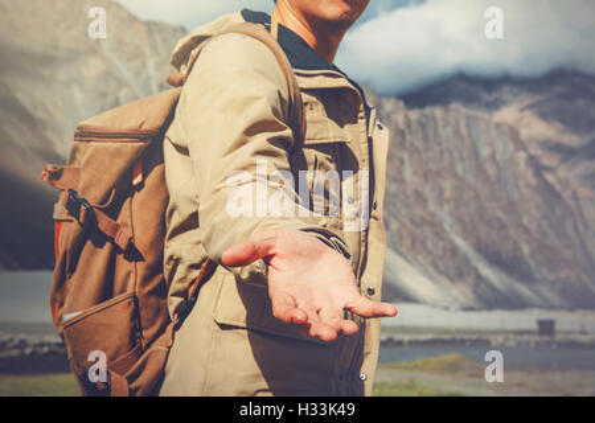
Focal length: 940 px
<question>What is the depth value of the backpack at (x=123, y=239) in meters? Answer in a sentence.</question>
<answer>From the look of it, the backpack at (x=123, y=239) is 1.5 meters from the camera.</answer>
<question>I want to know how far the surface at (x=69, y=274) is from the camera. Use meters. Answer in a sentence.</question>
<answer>Relative to the camera, the surface at (x=69, y=274) sits at a depth of 1.5 meters.</answer>
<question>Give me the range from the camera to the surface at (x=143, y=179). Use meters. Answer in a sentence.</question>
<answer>In camera coordinates, the surface at (x=143, y=179) has a depth of 1.5 meters.</answer>
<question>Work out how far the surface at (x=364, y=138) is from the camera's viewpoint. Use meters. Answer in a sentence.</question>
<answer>The surface at (x=364, y=138) is at a depth of 1.5 meters.</answer>
